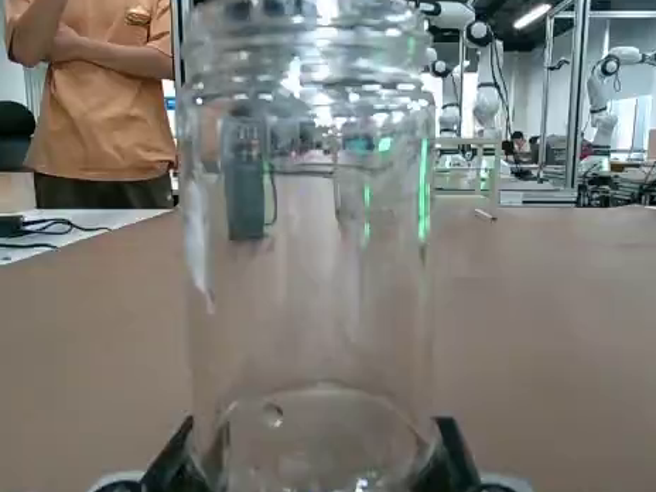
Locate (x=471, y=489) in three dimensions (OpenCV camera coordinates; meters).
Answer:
(0.028, 0.048, 0.105)

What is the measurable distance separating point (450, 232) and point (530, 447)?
69.7 cm

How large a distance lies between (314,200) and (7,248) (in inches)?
33.50

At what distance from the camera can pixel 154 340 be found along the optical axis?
1.319ft

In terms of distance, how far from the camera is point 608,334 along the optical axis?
0.41 m

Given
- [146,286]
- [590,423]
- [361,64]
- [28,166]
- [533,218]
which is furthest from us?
[28,166]

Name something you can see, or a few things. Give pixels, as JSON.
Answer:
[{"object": "clear bottle", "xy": [307, 280]}]

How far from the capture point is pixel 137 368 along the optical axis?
1.149 feet

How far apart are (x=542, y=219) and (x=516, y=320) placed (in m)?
0.72

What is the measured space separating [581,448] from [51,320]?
1.312ft

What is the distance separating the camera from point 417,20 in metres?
0.10

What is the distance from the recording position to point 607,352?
0.36 m

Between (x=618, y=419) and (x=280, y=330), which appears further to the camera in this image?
(x=618, y=419)

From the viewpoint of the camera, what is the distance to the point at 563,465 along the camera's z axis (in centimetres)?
23.3

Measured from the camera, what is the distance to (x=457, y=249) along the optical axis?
0.77 meters

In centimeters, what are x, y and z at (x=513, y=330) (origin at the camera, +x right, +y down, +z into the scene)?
(14.4, 6.5, 41.6)

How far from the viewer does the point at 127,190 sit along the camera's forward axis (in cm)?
158.3

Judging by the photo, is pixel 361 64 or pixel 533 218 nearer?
pixel 361 64
